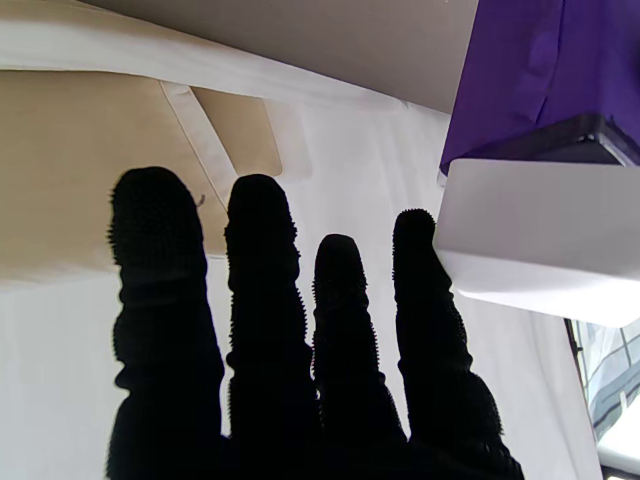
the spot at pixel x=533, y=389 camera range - 72 cm
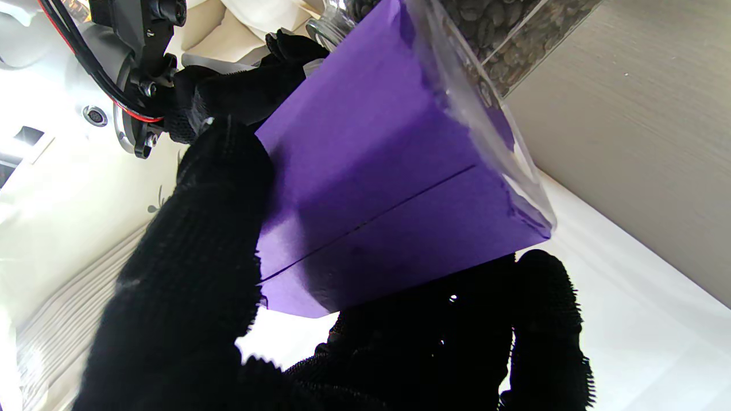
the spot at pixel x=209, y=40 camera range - 93 cm
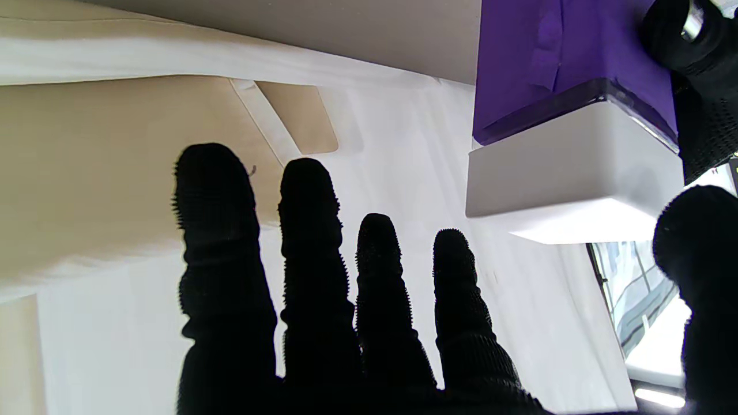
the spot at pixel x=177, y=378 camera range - 31 cm
